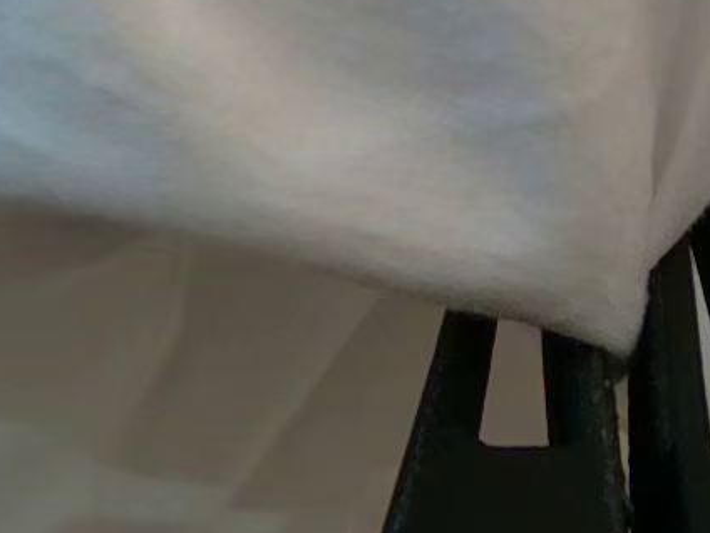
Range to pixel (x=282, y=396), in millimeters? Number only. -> 176
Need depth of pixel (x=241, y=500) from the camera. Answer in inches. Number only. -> 7.3
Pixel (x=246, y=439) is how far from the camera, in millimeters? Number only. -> 181
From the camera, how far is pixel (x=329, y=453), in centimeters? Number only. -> 18.1
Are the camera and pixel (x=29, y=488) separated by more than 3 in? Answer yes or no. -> yes
